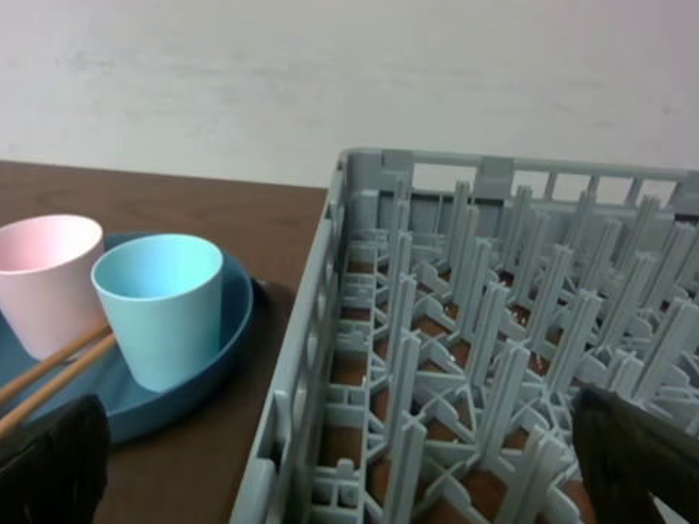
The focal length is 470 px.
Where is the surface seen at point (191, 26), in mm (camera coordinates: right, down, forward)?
(-183, -271, 533)

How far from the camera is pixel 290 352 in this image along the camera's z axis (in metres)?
0.209

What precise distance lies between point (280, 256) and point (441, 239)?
160 millimetres

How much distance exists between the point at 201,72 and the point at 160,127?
95mm

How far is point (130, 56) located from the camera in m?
0.557

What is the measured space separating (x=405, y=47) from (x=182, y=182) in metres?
0.322

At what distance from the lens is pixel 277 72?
0.548 meters

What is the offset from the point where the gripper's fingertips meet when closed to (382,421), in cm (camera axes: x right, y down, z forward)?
(2.4, 6.4, 19.7)

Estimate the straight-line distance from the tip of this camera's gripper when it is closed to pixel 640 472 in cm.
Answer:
5.3

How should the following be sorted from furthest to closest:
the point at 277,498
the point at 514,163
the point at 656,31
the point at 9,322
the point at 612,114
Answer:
1. the point at 612,114
2. the point at 656,31
3. the point at 514,163
4. the point at 9,322
5. the point at 277,498

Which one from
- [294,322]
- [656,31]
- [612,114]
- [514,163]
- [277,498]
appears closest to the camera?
[277,498]

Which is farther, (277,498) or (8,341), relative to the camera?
(8,341)

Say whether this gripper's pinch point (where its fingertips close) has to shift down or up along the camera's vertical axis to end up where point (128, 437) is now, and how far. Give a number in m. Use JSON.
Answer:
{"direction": "down", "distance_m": 0.063}

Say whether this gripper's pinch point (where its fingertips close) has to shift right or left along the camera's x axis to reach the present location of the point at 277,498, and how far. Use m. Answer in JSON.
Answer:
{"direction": "left", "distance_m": 0.023}

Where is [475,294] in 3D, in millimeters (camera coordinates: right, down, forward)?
(93, 24, 354)

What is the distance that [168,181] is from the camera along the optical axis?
611 mm

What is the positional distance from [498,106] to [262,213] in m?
0.296

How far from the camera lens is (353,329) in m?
0.361

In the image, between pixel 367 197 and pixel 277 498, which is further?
pixel 367 197

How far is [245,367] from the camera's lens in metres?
0.334

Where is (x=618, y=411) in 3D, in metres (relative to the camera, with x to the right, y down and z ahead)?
(0.045, 0.025, 0.081)

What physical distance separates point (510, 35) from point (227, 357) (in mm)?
444

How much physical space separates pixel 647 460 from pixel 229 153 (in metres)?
0.596

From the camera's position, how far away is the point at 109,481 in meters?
0.253

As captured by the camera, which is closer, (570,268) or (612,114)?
(570,268)

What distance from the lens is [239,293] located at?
0.336 meters

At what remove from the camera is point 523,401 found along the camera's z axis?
30.9 centimetres
